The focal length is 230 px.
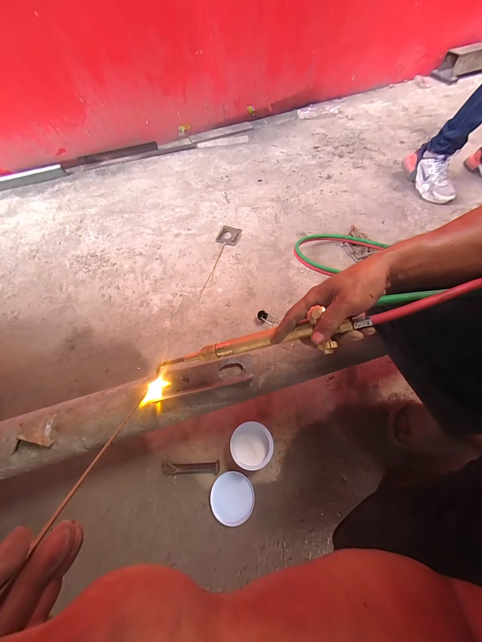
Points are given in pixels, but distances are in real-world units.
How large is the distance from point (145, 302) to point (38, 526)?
641mm

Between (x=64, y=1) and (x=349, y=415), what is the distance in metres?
1.75

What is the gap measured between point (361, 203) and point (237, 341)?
1.01 meters

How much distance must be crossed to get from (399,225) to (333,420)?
0.84 metres

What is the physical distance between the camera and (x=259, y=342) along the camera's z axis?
0.35 metres

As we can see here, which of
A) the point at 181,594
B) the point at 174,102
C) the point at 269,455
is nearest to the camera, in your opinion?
the point at 181,594

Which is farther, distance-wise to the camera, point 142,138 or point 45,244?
point 142,138

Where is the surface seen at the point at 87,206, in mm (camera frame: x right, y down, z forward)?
(-736, -550, 1104)

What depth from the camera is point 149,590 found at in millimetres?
98

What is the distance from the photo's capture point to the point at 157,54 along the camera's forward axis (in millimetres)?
1047

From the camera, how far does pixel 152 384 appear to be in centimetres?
45.7

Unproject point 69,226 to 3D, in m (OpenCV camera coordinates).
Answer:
(-0.787, -0.437, 1.056)

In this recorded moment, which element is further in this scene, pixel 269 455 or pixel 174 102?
pixel 174 102

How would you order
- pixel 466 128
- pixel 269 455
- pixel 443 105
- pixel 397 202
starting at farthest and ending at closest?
pixel 443 105 → pixel 397 202 → pixel 466 128 → pixel 269 455

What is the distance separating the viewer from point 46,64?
92.8 centimetres

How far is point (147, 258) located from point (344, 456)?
94.5 cm

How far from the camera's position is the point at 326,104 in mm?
1368

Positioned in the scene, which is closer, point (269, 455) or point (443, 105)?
point (269, 455)

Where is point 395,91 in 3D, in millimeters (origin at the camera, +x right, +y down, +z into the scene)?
(952, -1414, 1412)

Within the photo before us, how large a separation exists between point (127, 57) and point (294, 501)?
1792 mm

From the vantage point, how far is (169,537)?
1.729 ft

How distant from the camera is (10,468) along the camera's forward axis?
435mm

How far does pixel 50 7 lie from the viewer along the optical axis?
0.85m
